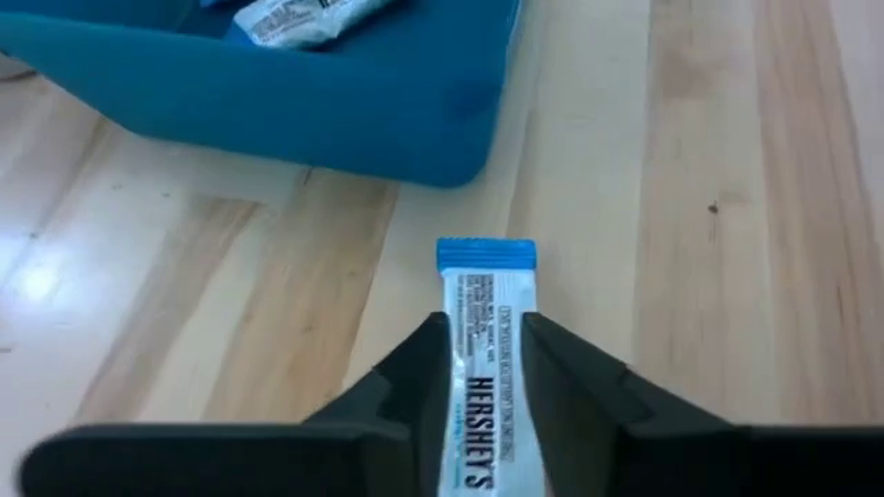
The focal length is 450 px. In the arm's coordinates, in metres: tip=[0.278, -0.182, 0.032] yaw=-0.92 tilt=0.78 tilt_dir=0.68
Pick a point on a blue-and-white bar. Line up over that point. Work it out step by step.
Blue-and-white bar: at (485, 362)
Where the gripper would land: (483, 346)
Offset right in the picture ≈ 0.000 m
Offset up in the picture ≈ -0.005 m
Picture right, in the arm's axes = (cos(yaw), sin(yaw)) = (cos(-0.92), sin(-0.92)) = (0.606, -0.796)
Picture up, in the arm's axes = (-sin(yaw), cos(yaw)) = (0.796, 0.606)
Move = offset right × picture right + offset up × picture up = 0.000 × (0.606, -0.796) + (-0.005) × (0.796, 0.606) = (-0.004, -0.003) m
Goal = tip + move = (0.278, -0.182) + (-0.004, -0.003) = (0.274, -0.185) m
Distance to move = √((-0.004)² + (-0.003)²) = 0.005 m
Already lined up (within 0.02 m)? 0.005 < 0.02, so yes
